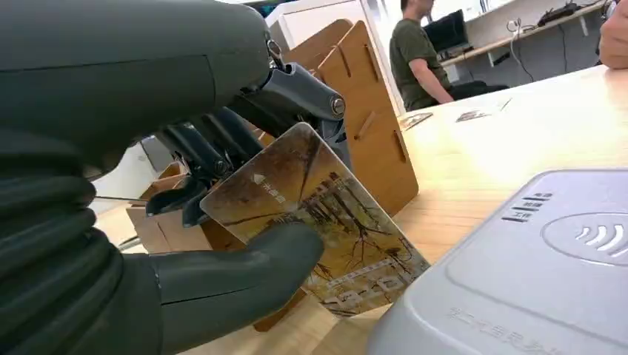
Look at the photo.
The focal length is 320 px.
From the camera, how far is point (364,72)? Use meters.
0.221m.
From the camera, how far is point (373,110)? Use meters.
0.226m.
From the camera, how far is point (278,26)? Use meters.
0.544m.
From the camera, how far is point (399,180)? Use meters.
0.242m.
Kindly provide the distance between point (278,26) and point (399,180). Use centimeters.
41.8cm.
